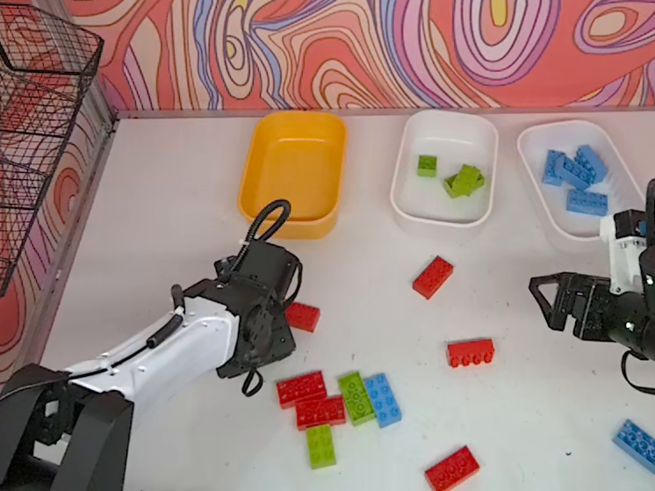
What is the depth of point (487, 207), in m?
1.024
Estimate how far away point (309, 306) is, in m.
0.963
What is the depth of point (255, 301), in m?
0.665
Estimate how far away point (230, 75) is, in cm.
122.4
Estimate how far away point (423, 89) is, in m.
1.259
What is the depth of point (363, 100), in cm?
127.7
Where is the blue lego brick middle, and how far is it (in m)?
(584, 203), 1.085 m
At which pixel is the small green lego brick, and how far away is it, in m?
(470, 179), 1.089 m
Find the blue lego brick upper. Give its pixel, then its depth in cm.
(557, 168), 111.4 cm
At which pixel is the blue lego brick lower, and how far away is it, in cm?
(582, 173), 111.6 cm
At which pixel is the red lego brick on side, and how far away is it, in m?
(459, 353), 0.900 m
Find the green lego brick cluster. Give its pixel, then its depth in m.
(359, 403), 0.862 m
